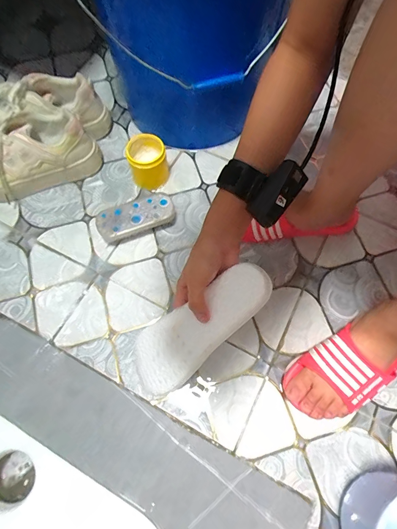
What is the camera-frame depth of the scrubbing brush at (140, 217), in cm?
52.5
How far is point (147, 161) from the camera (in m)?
0.52
